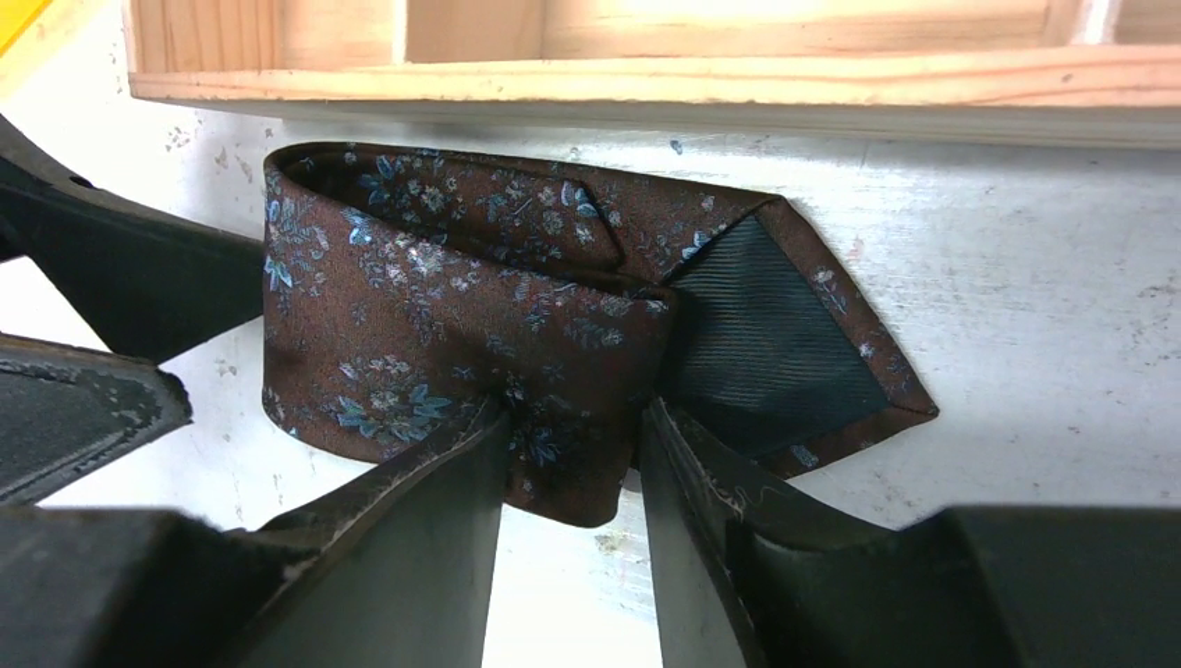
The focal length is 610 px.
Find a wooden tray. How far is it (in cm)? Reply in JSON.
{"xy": [974, 70], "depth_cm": 7.4}
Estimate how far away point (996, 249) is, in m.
0.117
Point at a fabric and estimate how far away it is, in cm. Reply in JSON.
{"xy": [554, 285], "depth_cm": 12.5}
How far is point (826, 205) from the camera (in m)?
0.131
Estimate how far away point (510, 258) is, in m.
0.154
